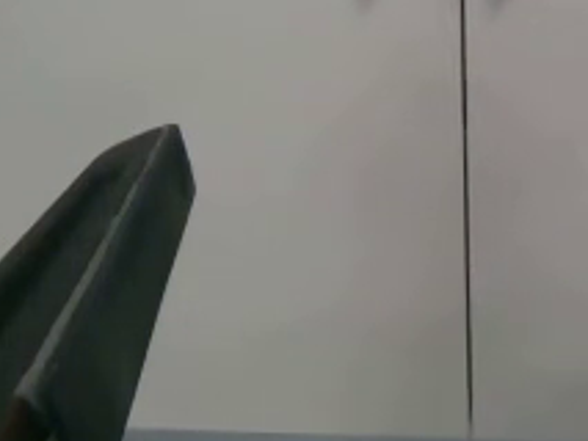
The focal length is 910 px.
The double cabinet doors at (465, 42) lies at roughly 22.6 in from the camera.
The point at (216, 365) lies at roughly 31.6 in from the camera.
The point at (465, 89) lies at roughly 23.4 in from the camera.
The point at (305, 337) lies at roughly 30.0 in from the camera.
The point at (418, 130) lies at roughly 24.4 in from the camera.
The point at (360, 425) lies at roughly 32.2 in from the camera.
The distance between the lens and the point at (387, 224) is 26.6 in.
